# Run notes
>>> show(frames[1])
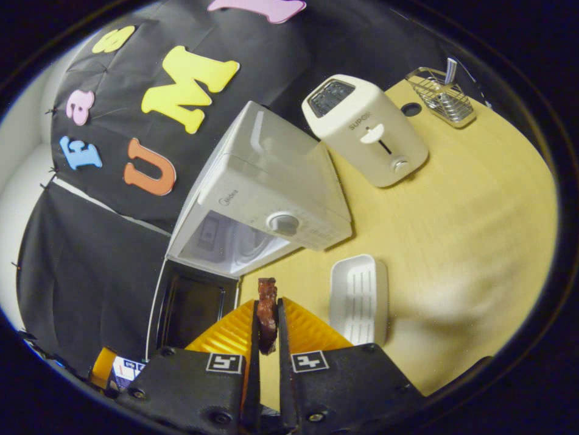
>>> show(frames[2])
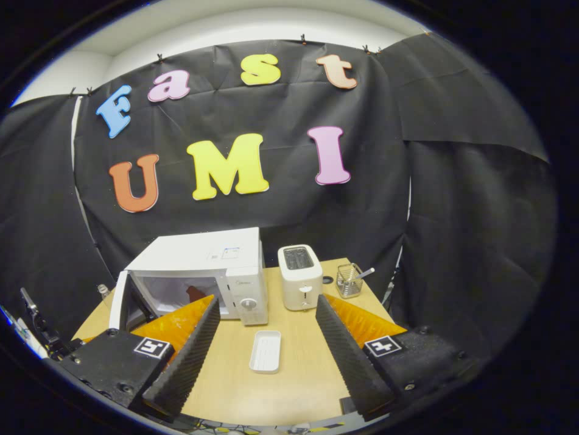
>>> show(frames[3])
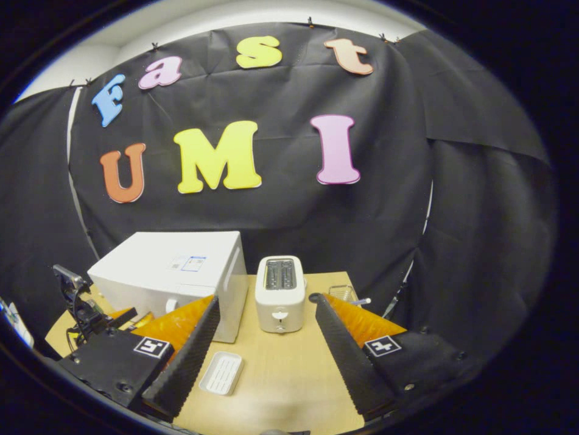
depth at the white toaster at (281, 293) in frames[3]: 45 cm
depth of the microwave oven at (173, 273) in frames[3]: 37 cm
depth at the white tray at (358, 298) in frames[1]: 27 cm
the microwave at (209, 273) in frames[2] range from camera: 45 cm
